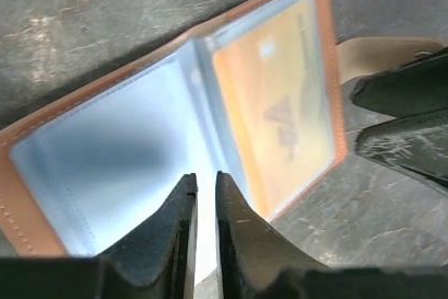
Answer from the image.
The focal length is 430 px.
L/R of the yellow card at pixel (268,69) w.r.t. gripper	right
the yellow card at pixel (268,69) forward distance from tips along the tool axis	5.4cm
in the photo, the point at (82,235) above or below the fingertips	below
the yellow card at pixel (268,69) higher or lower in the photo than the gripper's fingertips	higher
